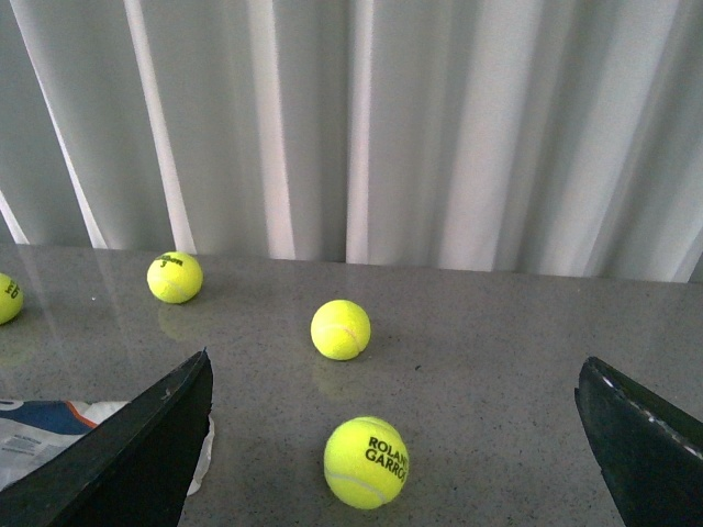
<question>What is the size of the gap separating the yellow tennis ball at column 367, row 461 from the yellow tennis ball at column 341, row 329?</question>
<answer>about 12.6 centimetres</answer>
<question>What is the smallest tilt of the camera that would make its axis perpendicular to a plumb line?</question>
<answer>about 29 deg</answer>
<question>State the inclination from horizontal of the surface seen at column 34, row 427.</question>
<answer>about 22 deg</answer>
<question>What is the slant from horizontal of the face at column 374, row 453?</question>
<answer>about 31 deg</answer>
